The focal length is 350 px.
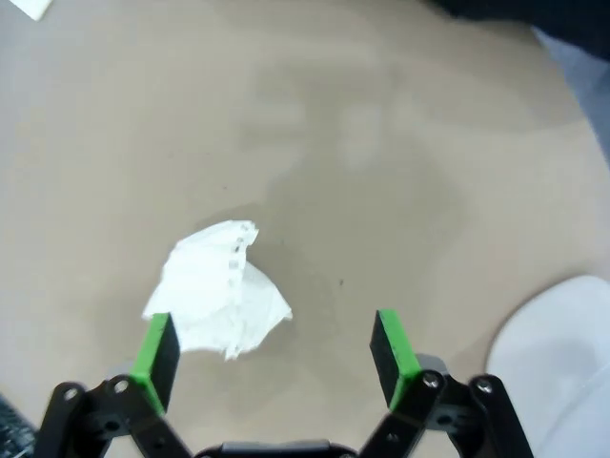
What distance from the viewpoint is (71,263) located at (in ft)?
0.668

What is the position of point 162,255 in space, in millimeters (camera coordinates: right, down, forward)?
(-88, 11, 200)

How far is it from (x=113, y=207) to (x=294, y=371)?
15.8 cm

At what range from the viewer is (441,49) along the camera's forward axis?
0.165m

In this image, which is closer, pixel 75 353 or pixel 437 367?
pixel 437 367

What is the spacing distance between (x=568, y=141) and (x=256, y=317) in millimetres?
231

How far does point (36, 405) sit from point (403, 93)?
16.79 inches

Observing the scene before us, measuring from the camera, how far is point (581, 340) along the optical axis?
18.2cm

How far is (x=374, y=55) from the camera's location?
16.7 cm

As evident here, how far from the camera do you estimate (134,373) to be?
93mm

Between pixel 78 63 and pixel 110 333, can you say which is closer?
pixel 78 63

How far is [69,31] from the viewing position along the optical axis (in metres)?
0.159

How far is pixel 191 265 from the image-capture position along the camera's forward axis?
0.190 metres

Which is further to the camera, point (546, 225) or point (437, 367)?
point (546, 225)

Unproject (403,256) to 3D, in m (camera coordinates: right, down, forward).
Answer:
(0.057, 0.011, 0.198)

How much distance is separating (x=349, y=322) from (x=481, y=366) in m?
0.112

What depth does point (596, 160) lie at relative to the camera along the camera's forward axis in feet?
0.586
